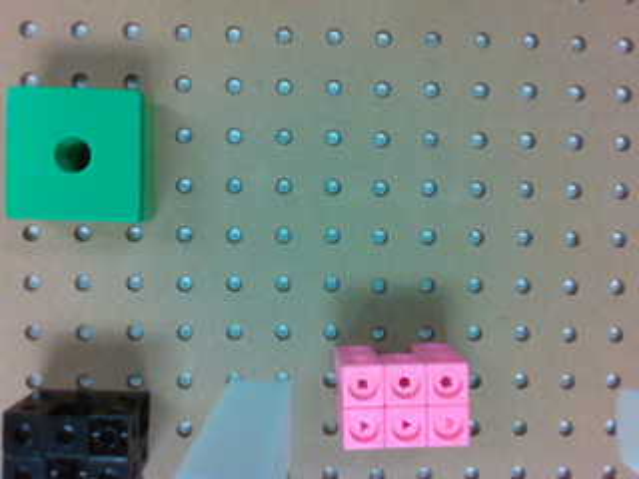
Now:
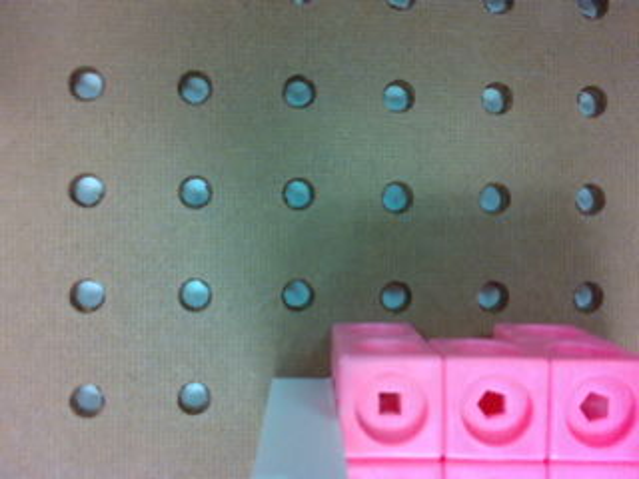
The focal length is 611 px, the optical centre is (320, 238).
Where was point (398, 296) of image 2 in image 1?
[380, 332]
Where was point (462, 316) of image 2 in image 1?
[411, 342]
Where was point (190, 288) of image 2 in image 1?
[280, 328]
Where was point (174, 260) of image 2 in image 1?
[273, 316]
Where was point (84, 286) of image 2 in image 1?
[232, 327]
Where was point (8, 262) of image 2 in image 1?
[199, 317]
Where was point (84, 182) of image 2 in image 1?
[232, 279]
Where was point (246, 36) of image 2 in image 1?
[307, 210]
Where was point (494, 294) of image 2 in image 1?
[428, 331]
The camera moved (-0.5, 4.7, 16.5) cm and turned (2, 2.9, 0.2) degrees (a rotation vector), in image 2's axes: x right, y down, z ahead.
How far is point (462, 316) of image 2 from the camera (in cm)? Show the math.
In image 1: (411, 342)
Lens distortion: small
With the camera's turn undone = (411, 342) rotated by (-2, -2.9, -0.2) degrees = (380, 363)
Parallax in x = 380 − 462 = -82 px
Pixels from centre = 380 − 320 = 60 px
Depth = (focal length × move right − pixels from centre × move ahead) ÷ parallax = (611 × (-0.5) − 60 × 16.5) ÷ (-82) = (-305.5 − 990) ÷ (-82) = -1295.5 ÷ (-82) = 15.8 cm
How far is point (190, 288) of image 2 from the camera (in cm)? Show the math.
In image 1: (280, 328)
Lens distortion: small
With the camera's turn undone = (280, 328) rotated by (-2, -2.9, -0.2) degrees = (249, 351)
Parallax in y = 351 − 288 = 63 px
Pixels from centre = 351 − 238 = 113 px
Depth = (focal length × move down − pixels from centre × move ahead) ÷ parallax = (611 × 4.7 − 113 × 16.5) ÷ 63 = (2871.7 − 1864.5) ÷ 63 = 1007.2 ÷ 63 = 16.0 cm
